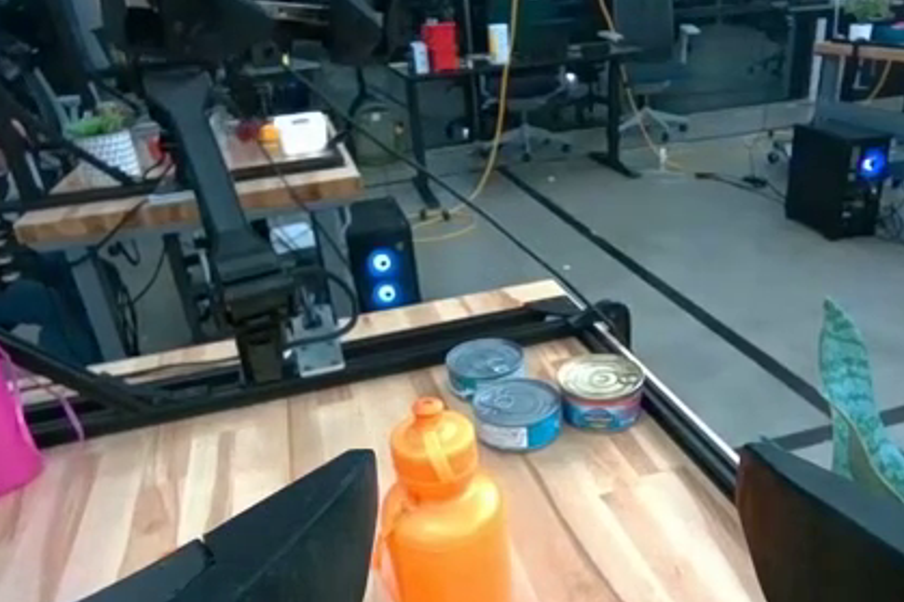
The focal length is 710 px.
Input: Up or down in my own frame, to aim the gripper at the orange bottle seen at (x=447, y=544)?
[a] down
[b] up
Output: a
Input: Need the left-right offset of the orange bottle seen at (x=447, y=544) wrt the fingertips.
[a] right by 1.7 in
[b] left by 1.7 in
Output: b
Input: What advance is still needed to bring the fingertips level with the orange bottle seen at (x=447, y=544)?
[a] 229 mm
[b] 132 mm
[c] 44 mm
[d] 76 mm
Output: a
